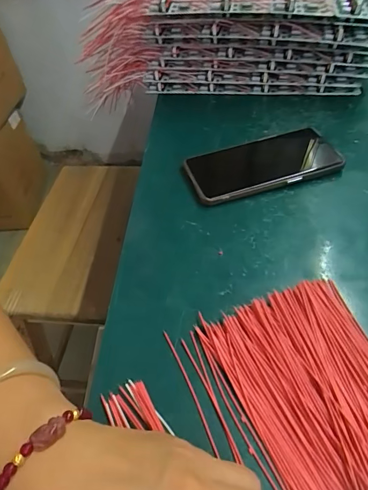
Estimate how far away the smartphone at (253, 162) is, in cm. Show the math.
Edges: (191, 185), (333, 147)
Real size parallel to the image plane ≈ 16.4 cm
Size in pixels = √((333 − 191)² + (185 − 147)²) = 147 px
Focal length ≈ 370 px
Distance = focal length × real size / size in pixels = 370 × 16.4 / 147 = 41.3 cm
